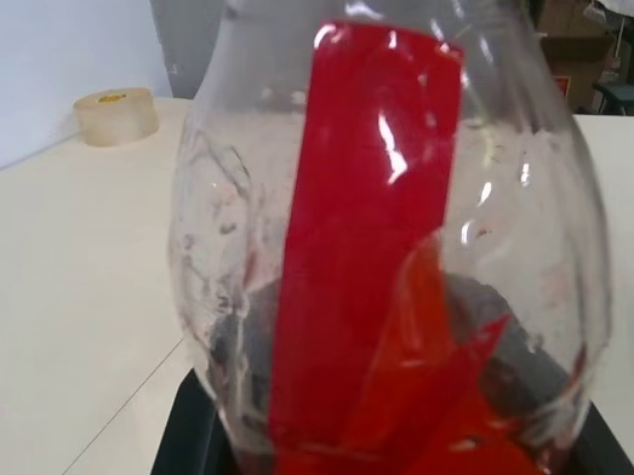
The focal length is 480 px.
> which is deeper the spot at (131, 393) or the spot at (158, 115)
the spot at (158, 115)
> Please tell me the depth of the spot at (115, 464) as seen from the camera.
23.8 cm
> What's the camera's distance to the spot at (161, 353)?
30.2 cm
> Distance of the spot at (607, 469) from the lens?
6.3 cm
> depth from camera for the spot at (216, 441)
6.3 cm
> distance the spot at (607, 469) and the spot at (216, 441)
5.3 cm
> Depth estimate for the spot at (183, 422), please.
6.6 cm
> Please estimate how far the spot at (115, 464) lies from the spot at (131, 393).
4.7 cm
